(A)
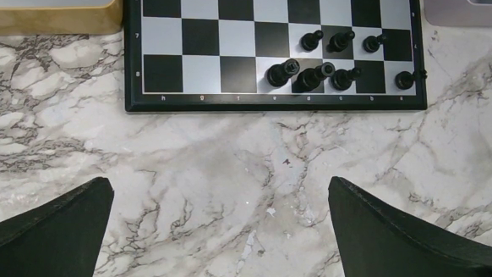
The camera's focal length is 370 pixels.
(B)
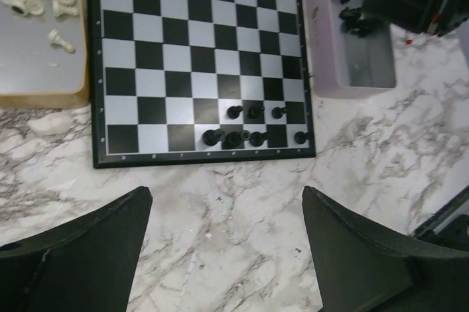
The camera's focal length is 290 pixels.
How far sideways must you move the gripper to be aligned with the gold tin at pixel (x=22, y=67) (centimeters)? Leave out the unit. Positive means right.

-21.4

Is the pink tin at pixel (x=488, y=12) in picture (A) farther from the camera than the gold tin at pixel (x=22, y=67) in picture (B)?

yes

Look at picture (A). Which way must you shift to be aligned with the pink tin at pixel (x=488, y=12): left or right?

right

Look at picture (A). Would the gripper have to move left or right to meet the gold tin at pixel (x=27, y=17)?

left

